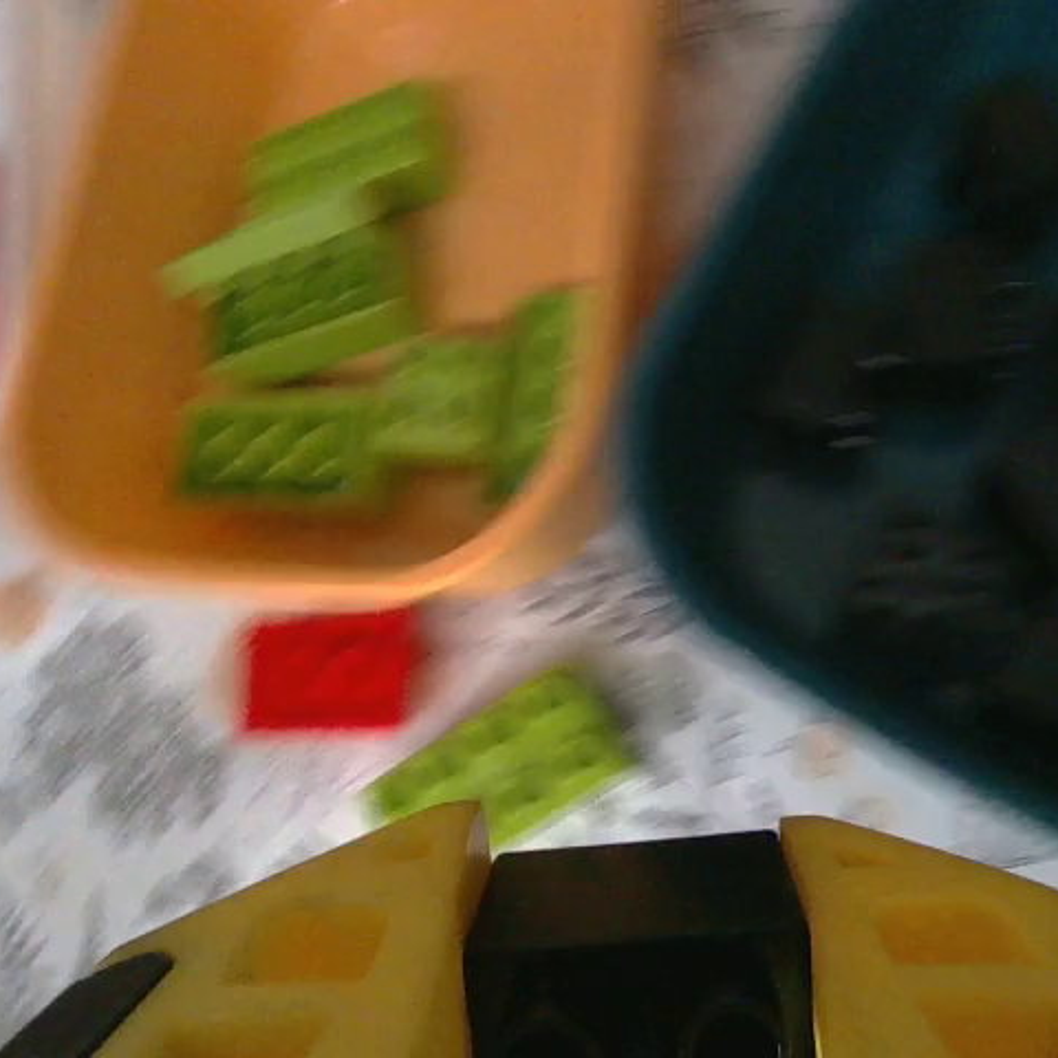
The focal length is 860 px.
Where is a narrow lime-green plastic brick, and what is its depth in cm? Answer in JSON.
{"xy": [545, 748], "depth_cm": 21.1}
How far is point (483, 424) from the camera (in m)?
0.235
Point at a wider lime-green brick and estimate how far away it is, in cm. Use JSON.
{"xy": [384, 144], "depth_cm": 26.3}
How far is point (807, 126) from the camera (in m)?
0.192
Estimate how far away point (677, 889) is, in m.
0.074
